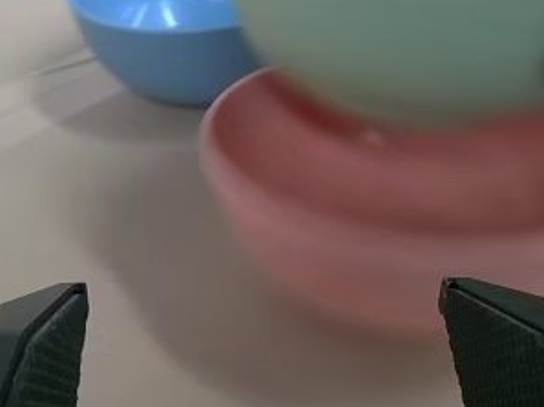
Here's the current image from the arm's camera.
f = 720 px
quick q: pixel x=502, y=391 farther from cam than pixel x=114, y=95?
no
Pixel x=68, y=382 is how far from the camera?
It's 0.086 metres away.
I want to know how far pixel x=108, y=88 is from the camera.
It's about 0.369 metres away.
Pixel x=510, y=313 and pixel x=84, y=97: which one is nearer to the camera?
Pixel x=510, y=313 is nearer.
